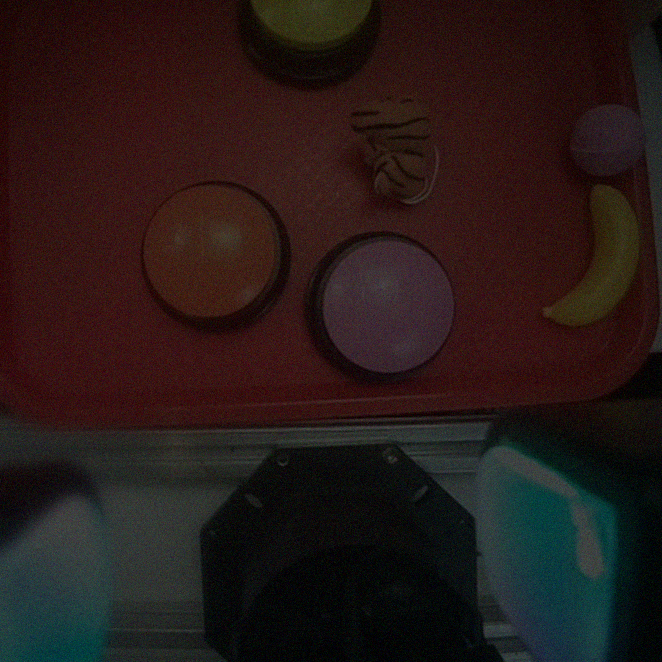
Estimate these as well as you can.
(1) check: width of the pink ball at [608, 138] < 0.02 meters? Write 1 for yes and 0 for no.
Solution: 0
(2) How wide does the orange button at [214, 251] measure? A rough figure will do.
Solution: Approximately 0.08 meters.
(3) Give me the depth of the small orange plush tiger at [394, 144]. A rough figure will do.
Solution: Approximately 0.26 meters.
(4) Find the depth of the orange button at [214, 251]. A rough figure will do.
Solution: Approximately 0.26 meters.
